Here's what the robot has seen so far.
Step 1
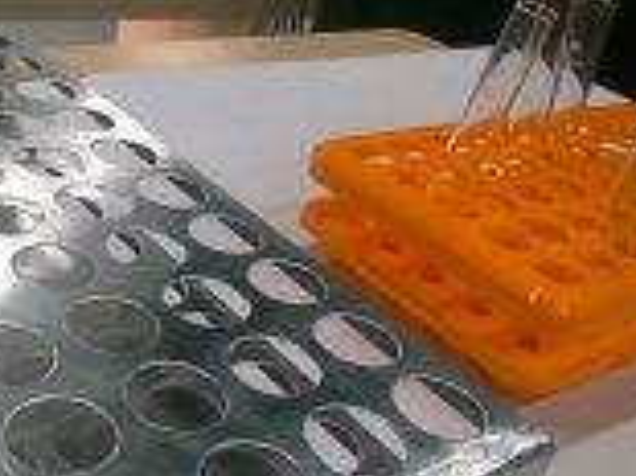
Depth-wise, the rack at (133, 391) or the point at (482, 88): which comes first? rack at (133, 391)
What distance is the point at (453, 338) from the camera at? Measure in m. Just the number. 0.314
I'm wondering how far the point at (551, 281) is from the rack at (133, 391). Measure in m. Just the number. 0.192
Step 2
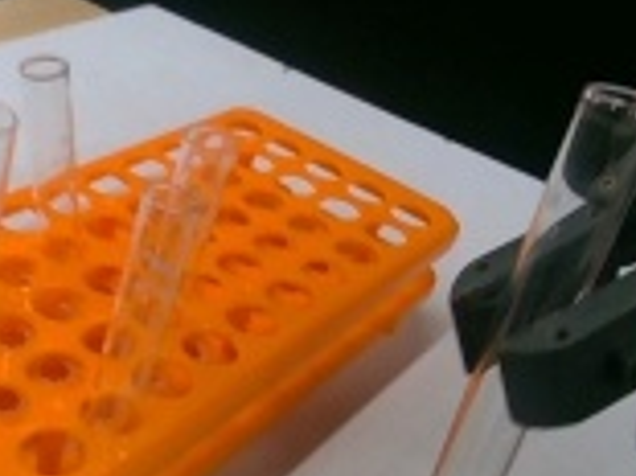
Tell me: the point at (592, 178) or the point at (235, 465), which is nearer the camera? point at (592, 178)
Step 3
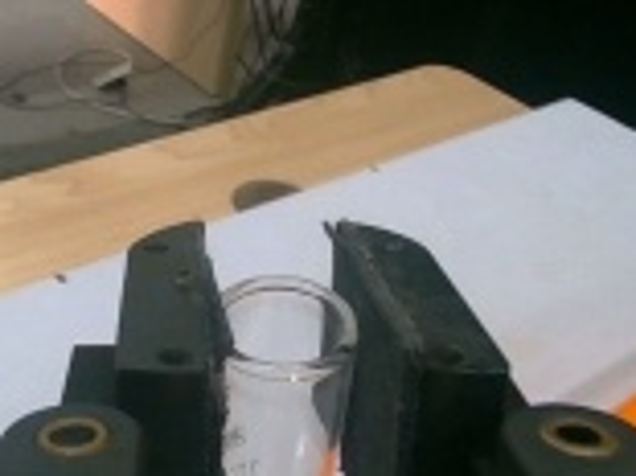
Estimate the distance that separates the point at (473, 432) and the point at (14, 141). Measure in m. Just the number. 1.768
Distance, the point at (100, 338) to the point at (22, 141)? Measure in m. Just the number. 1.493
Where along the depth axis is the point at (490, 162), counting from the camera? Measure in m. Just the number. 0.539
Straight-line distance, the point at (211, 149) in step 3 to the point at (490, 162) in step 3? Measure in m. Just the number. 0.162
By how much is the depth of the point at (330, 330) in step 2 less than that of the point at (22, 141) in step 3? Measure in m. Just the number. 1.418
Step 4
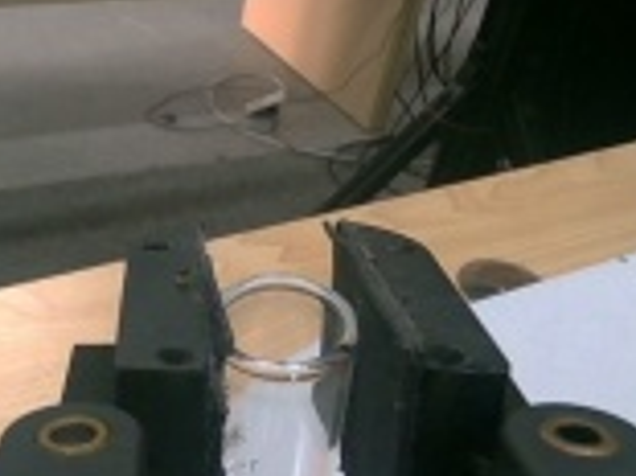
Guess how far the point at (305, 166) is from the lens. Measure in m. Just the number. 1.874
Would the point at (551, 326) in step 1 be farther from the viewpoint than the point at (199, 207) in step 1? Yes
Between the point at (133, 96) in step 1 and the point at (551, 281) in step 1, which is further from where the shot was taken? point at (133, 96) in step 1
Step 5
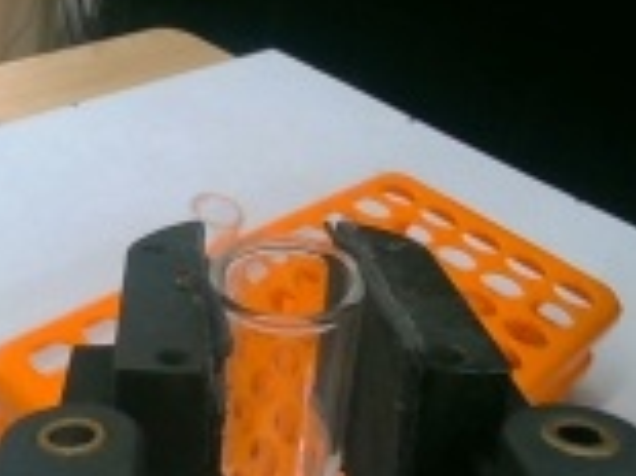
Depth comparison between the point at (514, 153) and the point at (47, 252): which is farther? point at (514, 153)
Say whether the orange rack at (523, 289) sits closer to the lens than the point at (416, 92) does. Yes
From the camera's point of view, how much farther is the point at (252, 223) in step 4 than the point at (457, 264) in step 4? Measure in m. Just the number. 1.202
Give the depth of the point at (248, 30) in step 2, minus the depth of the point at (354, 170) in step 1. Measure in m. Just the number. 1.100
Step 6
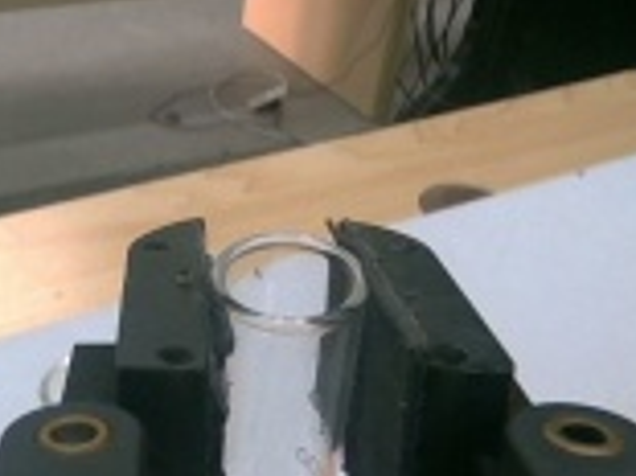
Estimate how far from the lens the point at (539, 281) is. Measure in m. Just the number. 0.387
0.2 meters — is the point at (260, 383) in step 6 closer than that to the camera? Yes
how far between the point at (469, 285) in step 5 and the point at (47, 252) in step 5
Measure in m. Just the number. 0.188
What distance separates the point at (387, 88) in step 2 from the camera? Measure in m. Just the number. 1.314
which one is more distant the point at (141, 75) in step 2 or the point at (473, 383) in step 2 point at (141, 75) in step 2
